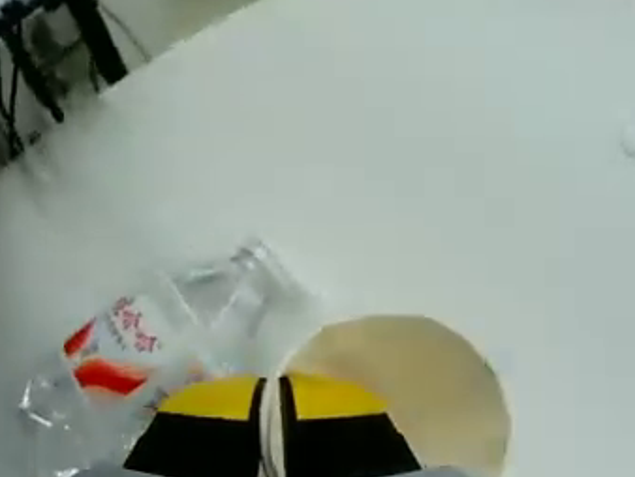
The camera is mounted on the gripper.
The surface at 297,34 and the surface at 579,325 sit about 36.8 centimetres from each other.
From the surface at 378,261 to the surface at 288,173 it is 8.9 centimetres.
Comparing the surface at 378,261 and the surface at 288,173, the more distant object is the surface at 288,173.
